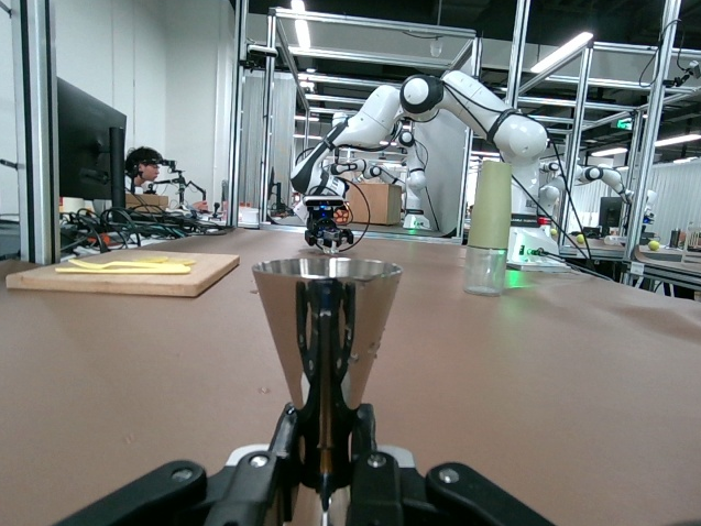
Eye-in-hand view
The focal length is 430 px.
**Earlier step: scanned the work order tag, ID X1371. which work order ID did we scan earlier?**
The work order ID scanned earlier was X1371.

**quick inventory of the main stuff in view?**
metal jigger, cutting board, yellow utensils, white robot arms, monitor

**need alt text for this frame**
A black gripper holds a shiny metal jigger over a brown table, with white robot arms in the background.

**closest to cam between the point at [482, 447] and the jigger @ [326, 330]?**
The jigger @ [326, 330]

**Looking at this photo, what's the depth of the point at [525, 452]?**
24.9 centimeters

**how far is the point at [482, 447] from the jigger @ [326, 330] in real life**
18.3 centimeters

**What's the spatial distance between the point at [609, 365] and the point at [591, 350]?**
4.7 centimeters

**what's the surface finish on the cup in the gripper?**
shiny, mirror-like metal

